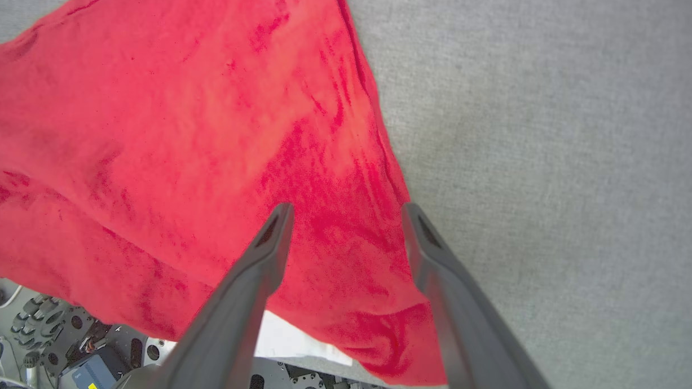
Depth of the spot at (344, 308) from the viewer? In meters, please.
I'd say 0.165 m.
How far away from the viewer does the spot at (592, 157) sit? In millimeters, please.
Approximately 161 mm.
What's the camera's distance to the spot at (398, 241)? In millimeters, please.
Its depth is about 163 mm.
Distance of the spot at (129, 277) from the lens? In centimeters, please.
Approximately 18.1 cm.
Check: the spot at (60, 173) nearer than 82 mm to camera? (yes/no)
no
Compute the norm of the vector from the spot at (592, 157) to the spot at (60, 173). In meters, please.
Somewhere around 0.336 m.
